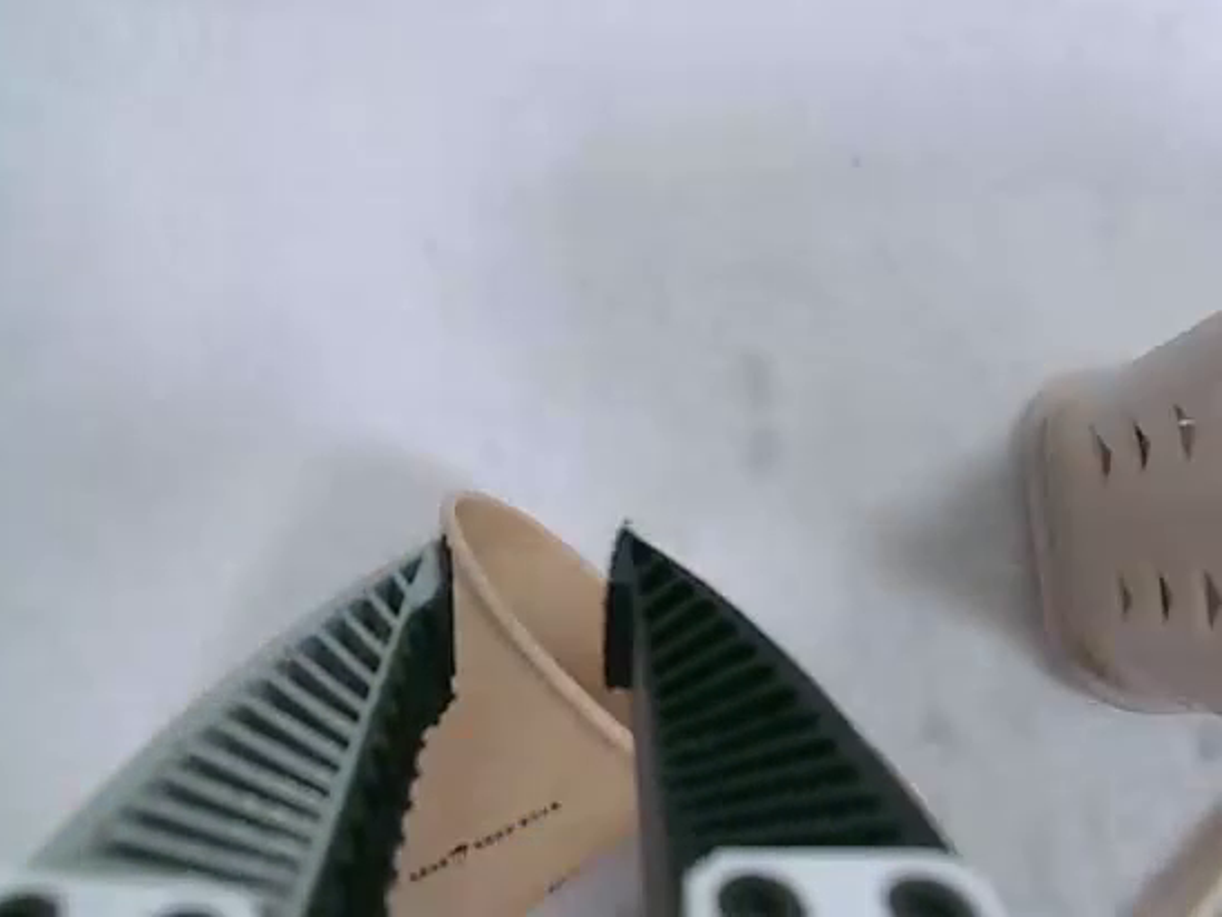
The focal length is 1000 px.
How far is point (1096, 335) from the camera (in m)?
0.228
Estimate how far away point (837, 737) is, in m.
0.092
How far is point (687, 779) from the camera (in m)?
0.089
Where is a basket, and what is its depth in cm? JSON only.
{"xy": [1133, 516], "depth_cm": 18.6}
